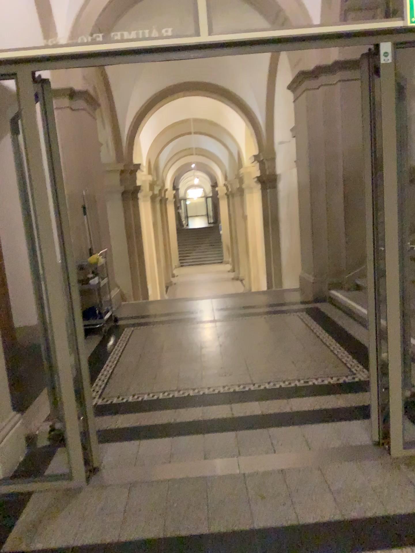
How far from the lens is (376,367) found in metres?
2.57

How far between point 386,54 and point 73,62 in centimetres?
148

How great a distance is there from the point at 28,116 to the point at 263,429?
7.31 ft

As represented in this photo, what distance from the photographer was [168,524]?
208cm

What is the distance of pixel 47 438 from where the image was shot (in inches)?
117

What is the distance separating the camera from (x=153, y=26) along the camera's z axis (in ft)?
7.27

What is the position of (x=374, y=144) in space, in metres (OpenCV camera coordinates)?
(0.83, -0.66, 2.30)

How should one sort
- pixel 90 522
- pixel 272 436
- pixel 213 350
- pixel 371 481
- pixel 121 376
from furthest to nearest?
pixel 213 350, pixel 121 376, pixel 272 436, pixel 371 481, pixel 90 522

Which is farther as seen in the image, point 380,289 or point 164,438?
point 164,438

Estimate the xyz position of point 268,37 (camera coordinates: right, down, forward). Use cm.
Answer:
(28, -111, 213)

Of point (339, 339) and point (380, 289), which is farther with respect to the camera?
point (339, 339)

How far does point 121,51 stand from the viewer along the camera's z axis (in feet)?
7.04

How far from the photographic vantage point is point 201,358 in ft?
14.1

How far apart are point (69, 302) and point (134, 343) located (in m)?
2.56

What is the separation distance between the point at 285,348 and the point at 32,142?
3047 millimetres

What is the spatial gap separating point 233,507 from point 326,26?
7.58 ft

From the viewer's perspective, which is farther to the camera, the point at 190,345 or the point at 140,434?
the point at 190,345

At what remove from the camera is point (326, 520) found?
2.04 meters

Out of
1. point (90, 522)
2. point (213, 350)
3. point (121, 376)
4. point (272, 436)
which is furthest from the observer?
point (213, 350)

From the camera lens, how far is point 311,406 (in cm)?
315

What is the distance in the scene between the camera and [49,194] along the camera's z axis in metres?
2.22

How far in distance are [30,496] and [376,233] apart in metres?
2.27

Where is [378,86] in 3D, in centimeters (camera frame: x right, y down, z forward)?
(83, -92, 222)
